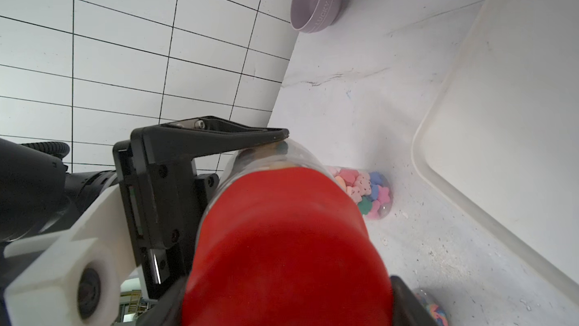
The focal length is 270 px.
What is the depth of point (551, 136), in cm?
21.7
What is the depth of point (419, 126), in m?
0.317
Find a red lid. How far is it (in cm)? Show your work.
Pixel: (287, 301)
Endpoints: (190, 273), (387, 273)
Apparent size = 387 - 190 = 197 px
True size ≈ 5.7 cm
Depth = focal length · true size / apparent size = 270 · 5.7 / 197 = 7.8 cm
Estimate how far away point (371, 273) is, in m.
0.079
